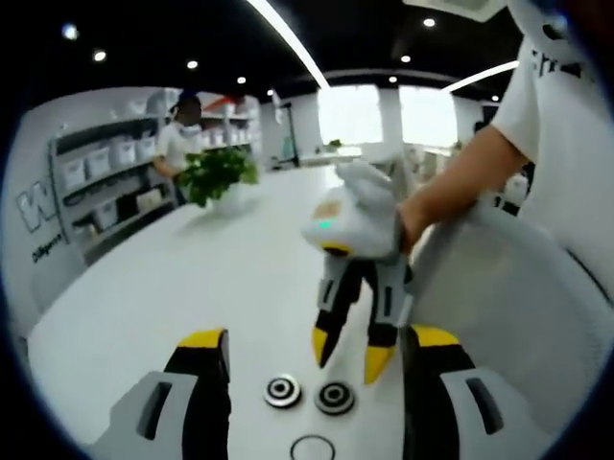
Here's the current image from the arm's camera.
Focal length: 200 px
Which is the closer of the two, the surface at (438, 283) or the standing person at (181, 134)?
Pretty sure it's the surface at (438, 283).
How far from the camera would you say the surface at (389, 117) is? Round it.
The depth is 4.02 m.
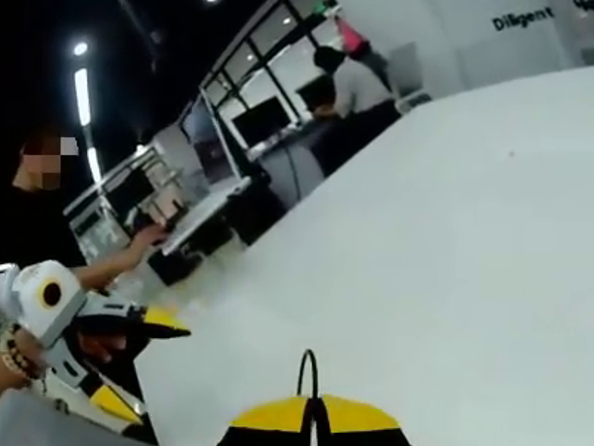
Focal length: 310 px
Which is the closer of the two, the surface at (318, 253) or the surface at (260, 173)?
Pretty sure it's the surface at (318, 253).
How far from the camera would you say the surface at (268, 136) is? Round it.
The depth is 2.83 m.
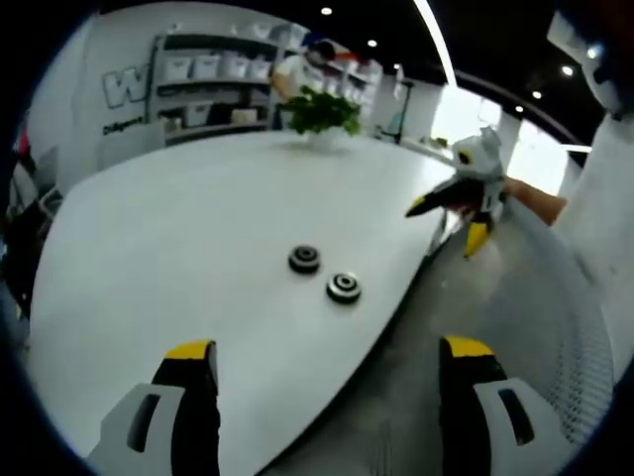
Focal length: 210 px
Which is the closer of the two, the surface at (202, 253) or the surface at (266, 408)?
Pretty sure it's the surface at (266, 408).
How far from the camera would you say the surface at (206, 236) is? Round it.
The depth is 0.30 m.
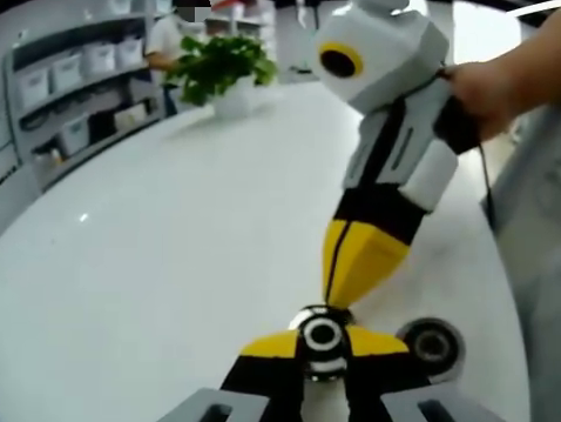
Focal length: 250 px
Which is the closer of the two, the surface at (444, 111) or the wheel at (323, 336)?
Pretty sure it's the surface at (444, 111).
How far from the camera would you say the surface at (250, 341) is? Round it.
The depth is 0.14 m.
